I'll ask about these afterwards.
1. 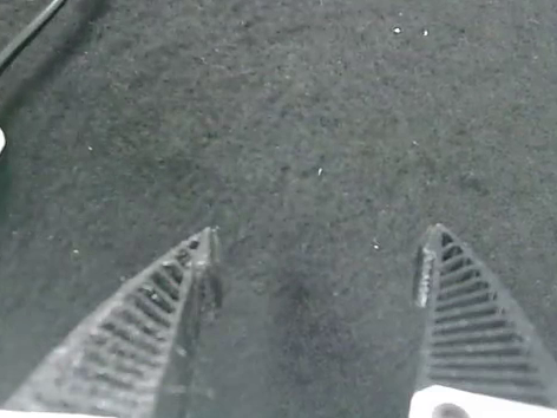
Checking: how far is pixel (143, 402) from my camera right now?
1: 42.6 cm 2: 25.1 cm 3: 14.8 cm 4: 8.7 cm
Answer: 4
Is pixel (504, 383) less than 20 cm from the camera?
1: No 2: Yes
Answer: 2
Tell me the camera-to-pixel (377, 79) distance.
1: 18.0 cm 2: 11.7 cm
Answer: 1
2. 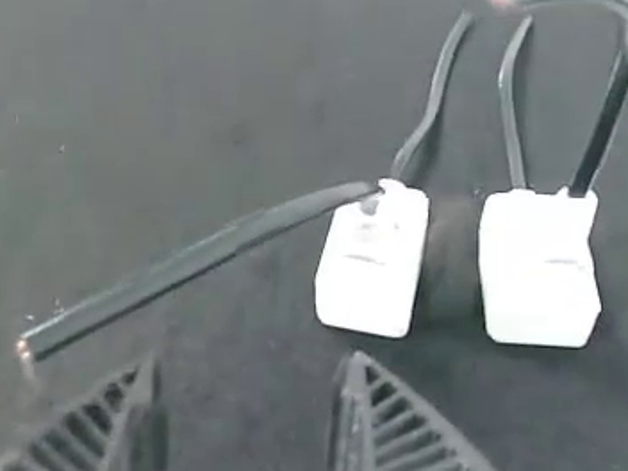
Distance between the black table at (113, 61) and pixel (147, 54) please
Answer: 1.5 cm.
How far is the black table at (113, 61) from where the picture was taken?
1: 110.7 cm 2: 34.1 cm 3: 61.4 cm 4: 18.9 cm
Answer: 2
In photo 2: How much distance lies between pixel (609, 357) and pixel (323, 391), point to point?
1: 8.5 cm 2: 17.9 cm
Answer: 1
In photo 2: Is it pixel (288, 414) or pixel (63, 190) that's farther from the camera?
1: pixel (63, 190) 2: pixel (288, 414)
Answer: 1
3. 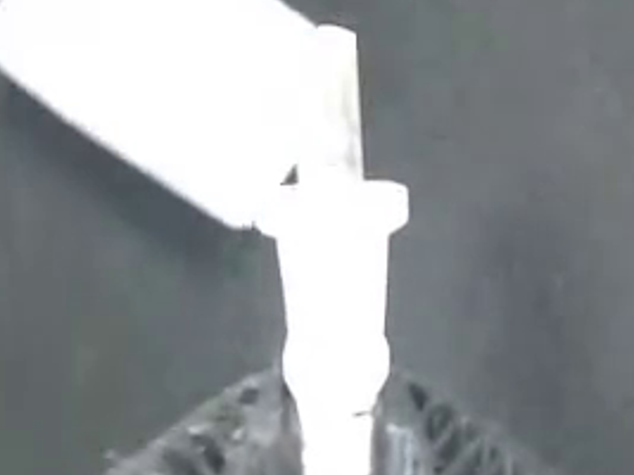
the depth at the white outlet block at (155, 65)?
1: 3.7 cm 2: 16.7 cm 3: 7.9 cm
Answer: 2
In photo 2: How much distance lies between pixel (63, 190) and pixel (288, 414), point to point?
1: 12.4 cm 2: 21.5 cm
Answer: 1
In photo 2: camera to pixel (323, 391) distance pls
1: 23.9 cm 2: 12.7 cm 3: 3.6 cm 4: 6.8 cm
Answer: 1
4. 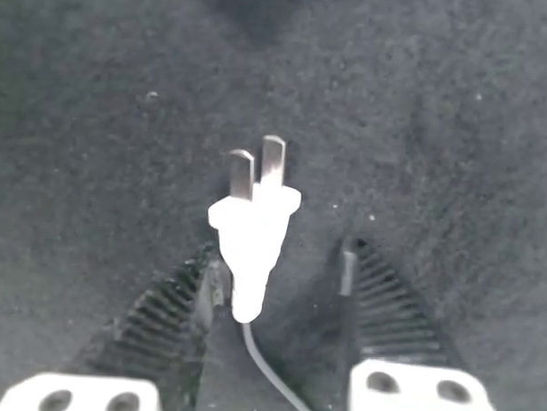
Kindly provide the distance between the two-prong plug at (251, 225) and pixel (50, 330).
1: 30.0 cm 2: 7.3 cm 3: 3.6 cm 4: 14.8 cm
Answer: 2
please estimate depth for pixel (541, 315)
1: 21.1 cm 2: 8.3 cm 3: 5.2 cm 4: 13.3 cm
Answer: 4
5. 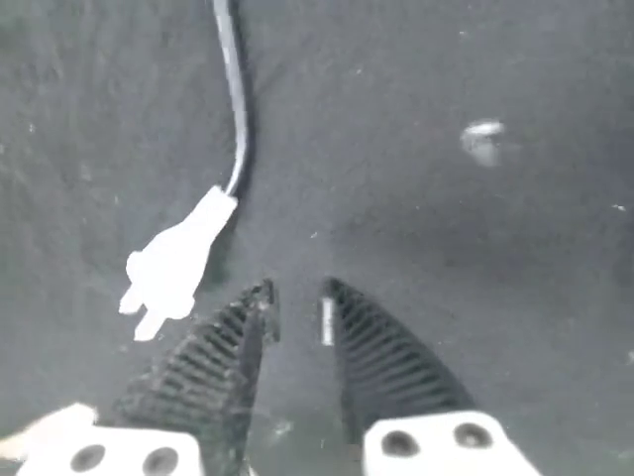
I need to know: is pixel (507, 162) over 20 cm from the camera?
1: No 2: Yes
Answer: 1
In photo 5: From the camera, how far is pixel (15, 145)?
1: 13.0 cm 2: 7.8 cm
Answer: 1
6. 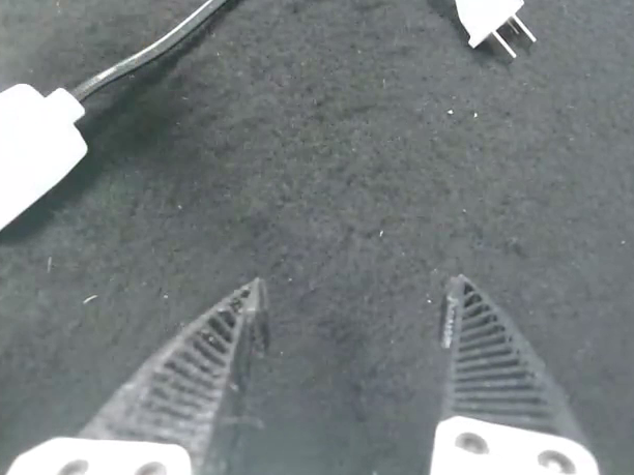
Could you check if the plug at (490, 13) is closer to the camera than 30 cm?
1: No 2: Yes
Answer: 2
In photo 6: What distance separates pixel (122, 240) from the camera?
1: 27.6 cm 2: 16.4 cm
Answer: 2
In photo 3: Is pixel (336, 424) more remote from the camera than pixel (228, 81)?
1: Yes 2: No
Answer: 2
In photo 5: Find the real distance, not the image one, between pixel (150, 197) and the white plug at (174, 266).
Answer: 2.5 cm.
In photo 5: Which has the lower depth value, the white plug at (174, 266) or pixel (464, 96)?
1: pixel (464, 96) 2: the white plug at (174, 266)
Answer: 1
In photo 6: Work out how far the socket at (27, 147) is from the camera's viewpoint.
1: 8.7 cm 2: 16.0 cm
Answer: 2
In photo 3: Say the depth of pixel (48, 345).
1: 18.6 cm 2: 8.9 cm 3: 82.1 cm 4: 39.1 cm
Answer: 1
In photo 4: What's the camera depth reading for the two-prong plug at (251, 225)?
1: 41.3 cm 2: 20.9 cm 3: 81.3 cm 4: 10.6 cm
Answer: 4
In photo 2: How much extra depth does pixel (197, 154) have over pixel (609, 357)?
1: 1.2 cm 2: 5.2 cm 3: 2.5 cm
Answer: 2
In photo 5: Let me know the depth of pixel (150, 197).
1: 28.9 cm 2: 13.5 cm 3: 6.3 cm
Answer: 2
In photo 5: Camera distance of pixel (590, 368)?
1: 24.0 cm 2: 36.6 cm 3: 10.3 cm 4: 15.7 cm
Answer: 4
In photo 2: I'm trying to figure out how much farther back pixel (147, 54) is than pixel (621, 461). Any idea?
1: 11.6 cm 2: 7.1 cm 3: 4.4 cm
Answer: 1
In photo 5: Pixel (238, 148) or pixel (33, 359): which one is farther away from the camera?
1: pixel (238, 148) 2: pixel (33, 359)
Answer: 2
